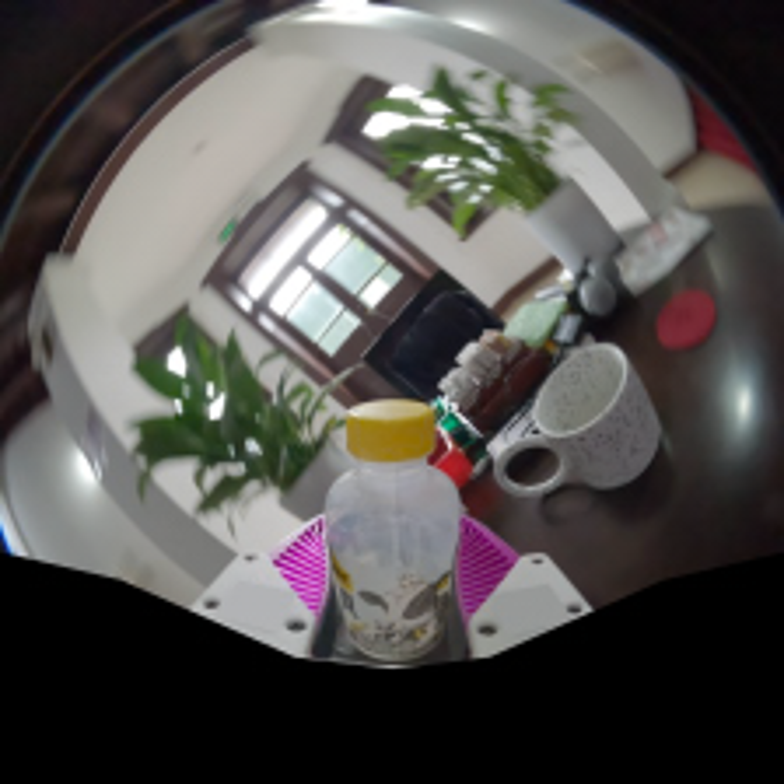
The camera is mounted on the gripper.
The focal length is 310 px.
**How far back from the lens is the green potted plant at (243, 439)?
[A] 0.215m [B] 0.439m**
B

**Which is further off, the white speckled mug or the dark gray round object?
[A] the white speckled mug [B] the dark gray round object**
B

